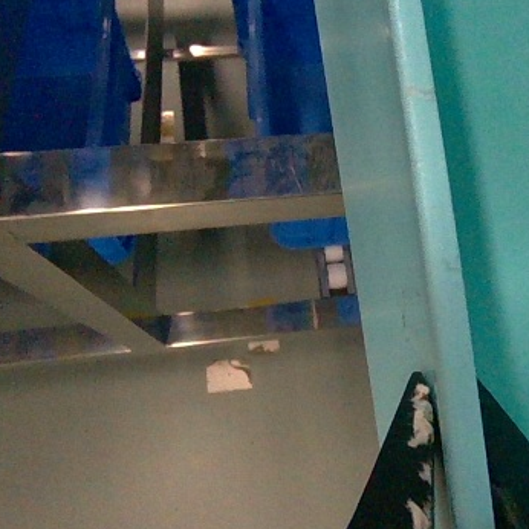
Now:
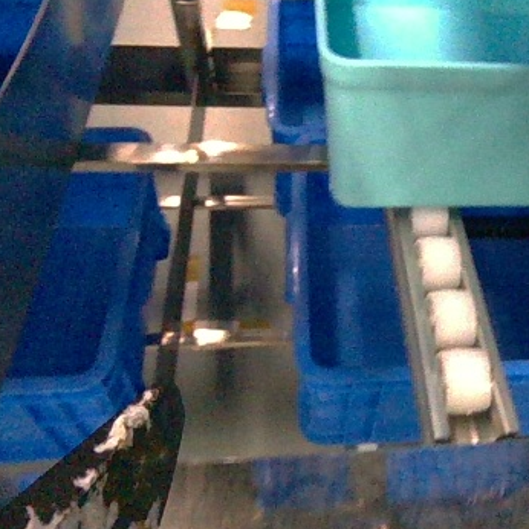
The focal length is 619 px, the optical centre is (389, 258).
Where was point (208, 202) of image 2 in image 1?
[175, 54]
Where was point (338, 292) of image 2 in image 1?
[300, 122]
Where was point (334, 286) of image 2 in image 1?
[296, 117]
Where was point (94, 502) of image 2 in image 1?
on the gripper
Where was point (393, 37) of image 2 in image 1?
out of view
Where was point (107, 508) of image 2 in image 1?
on the gripper
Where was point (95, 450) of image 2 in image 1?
on the gripper
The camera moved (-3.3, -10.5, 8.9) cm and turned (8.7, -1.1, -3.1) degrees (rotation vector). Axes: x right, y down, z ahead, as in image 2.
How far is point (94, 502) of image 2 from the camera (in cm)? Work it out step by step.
Match in image 1: it moves with the camera, so can't triangulate
Estimated depth ≈ 7.3 cm
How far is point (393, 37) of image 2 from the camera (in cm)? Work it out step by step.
Match in image 1: out of view, so can't triangulate
Estimated depth ≈ 47.5 cm
